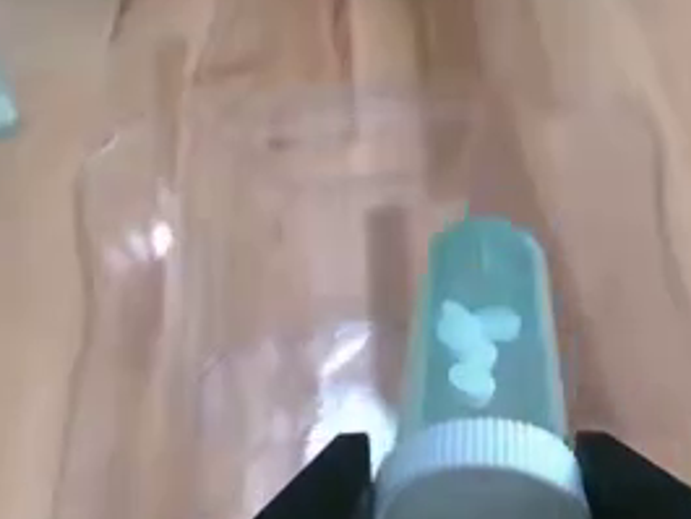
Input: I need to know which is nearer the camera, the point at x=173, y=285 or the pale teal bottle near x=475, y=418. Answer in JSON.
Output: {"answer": "pale teal bottle near x=475, y=418"}
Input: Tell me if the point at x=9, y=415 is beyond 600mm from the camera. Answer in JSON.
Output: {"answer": false}
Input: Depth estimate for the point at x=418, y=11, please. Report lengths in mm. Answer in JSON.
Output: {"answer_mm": 472}
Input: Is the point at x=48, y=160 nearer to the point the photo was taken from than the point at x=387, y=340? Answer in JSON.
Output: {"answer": false}
